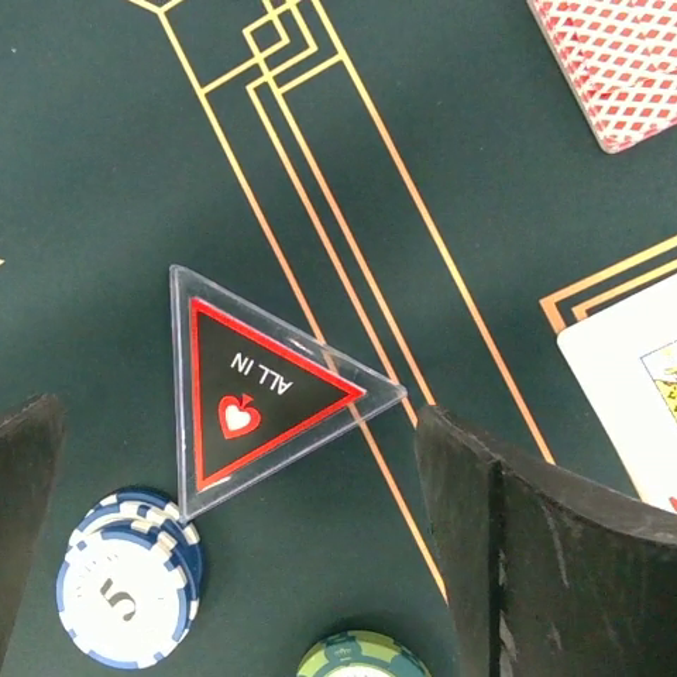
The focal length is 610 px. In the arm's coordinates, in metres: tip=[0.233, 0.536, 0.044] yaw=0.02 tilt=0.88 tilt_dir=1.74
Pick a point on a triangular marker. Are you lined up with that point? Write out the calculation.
Triangular marker: pixel (275, 394)
Spot straight below the gripper: (252, 398)
Offset right in the image: about 0.007 m
Offset up in the image: about 0.001 m
Image right, in the arm's axes = (cos(yaw), sin(yaw)) = (cos(0.02), sin(0.02)) = (1.000, 0.020)
Image up, in the arm's axes = (-sin(yaw), cos(yaw)) = (-0.020, 1.000)
Move = offset right * image right + offset up * image up = 0.007 * (1.000, 0.020) + 0.001 * (-0.020, 1.000) = (0.007, 0.001) m
Goal = tip + move = (0.233, 0.536) + (0.007, 0.001) = (0.240, 0.537) m
Distance to move = sqrt(0.007^2 + 0.001^2) = 0.007 m
Lined up (within 0.02 m)? 0.007 < 0.02, so yes
